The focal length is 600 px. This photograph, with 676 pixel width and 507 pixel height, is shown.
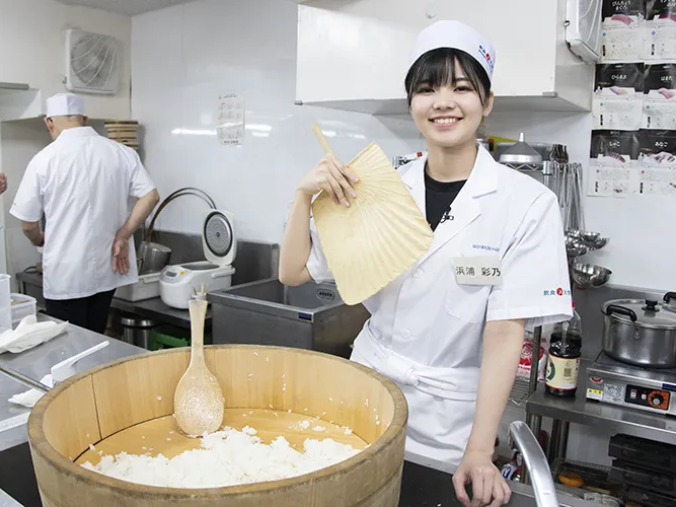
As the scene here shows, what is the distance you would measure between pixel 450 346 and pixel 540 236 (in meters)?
0.29

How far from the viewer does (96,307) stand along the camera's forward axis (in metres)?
2.99

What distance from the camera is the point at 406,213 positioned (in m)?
1.14

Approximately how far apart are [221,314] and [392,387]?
179 centimetres

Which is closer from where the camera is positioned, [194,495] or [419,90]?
[194,495]

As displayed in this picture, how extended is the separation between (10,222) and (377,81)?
2803 millimetres

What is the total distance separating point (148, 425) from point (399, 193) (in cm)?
61

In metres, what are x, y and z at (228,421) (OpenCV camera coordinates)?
(-0.19, 0.29, 1.04)

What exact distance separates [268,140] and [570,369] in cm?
196

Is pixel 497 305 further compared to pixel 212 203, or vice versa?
pixel 212 203

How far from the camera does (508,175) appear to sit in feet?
4.14

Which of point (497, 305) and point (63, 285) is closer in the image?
point (497, 305)

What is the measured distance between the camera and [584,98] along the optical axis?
209 cm

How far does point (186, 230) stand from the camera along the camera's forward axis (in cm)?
366

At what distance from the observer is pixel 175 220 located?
3718 millimetres

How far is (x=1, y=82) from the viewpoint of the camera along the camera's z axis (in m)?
3.25

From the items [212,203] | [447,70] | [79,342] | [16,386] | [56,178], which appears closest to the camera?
[447,70]

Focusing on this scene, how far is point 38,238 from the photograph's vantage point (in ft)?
9.76

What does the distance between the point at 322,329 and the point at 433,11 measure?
1.19m

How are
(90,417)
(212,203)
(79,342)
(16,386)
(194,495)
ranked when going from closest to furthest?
1. (194,495)
2. (90,417)
3. (16,386)
4. (79,342)
5. (212,203)

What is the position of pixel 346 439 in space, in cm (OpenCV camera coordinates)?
(1, 30, 96)

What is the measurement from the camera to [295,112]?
3.05m

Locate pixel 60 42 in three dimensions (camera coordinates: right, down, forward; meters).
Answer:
(-1.64, -1.25, 3.52)
